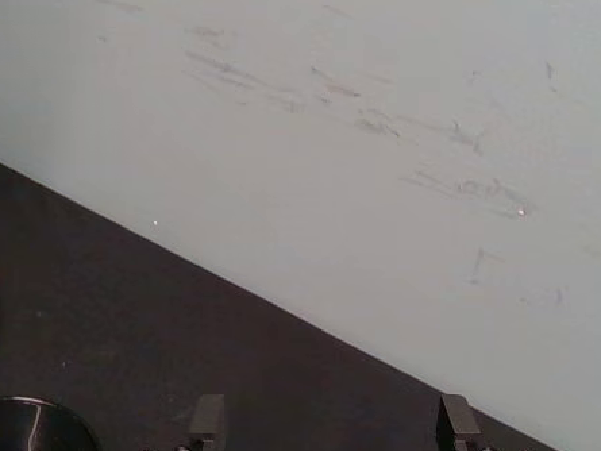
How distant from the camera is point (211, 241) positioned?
1.468ft

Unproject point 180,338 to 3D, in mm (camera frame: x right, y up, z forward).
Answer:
(-84, -79, 370)

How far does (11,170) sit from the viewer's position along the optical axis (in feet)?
1.625

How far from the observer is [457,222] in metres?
0.372

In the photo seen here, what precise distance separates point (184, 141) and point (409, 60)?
0.185m

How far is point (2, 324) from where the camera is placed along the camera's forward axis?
32.4 cm

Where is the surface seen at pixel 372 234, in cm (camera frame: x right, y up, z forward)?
(5.4, -0.7, 39.6)

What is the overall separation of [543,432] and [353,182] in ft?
0.796

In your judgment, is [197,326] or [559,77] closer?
[559,77]

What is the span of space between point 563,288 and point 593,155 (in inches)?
3.62

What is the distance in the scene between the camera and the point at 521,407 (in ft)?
1.299

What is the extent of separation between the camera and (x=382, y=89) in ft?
1.191

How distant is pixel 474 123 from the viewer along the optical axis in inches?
13.73

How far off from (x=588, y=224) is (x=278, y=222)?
0.220 m

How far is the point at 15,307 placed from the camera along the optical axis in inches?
13.47

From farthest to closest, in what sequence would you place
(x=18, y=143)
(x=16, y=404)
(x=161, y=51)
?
1. (x=18, y=143)
2. (x=161, y=51)
3. (x=16, y=404)

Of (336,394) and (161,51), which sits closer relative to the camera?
(336,394)

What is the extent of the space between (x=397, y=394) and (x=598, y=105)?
239 millimetres

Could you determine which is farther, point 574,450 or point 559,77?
point 574,450

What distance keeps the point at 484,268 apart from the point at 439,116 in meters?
0.111

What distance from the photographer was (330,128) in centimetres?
38.4

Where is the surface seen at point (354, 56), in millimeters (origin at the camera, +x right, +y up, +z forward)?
(37, 114, 363)

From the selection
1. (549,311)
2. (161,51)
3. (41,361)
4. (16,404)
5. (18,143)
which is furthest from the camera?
(18,143)
